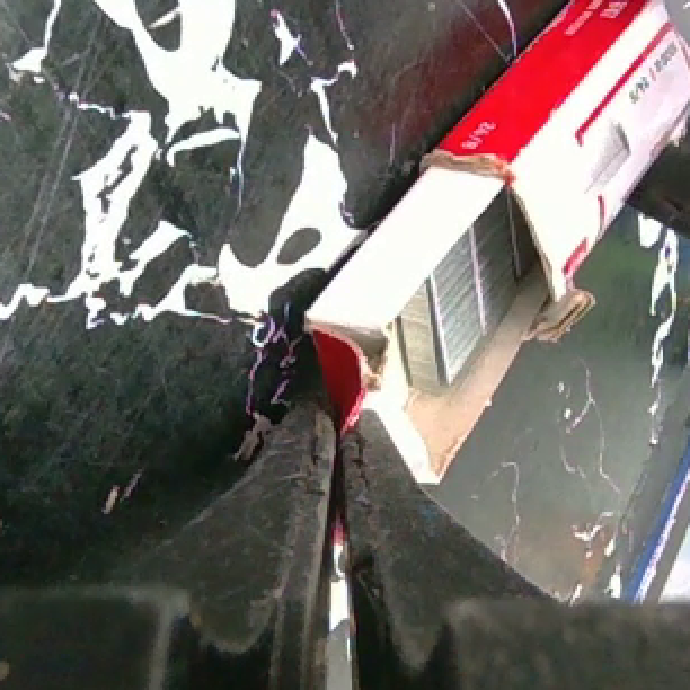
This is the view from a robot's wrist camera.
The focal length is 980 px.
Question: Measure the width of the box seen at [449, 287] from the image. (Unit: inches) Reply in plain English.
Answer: The real width of the box seen at [449, 287] is roughly 1.2 inches.

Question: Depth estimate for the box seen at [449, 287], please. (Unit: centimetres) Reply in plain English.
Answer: From the lens, the box seen at [449, 287] is about 15.1 centimetres away.

